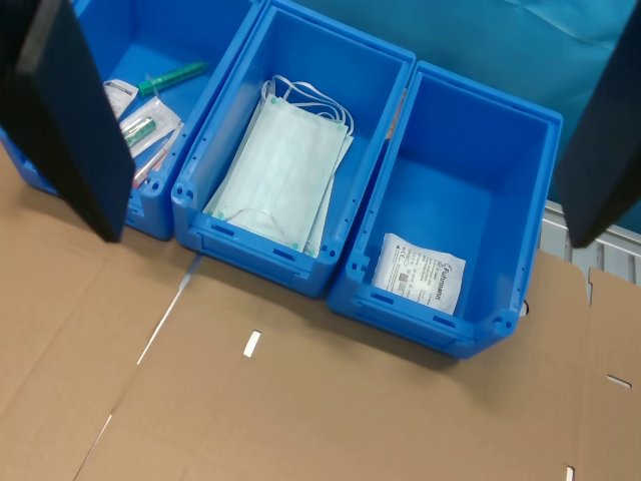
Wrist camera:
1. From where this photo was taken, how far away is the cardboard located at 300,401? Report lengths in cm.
55.0
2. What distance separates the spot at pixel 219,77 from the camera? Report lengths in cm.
55.2
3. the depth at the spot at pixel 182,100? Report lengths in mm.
670
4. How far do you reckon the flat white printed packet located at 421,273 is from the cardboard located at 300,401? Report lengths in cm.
17.0
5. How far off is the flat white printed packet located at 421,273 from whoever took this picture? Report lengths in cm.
60.6
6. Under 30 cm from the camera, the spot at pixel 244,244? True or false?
false
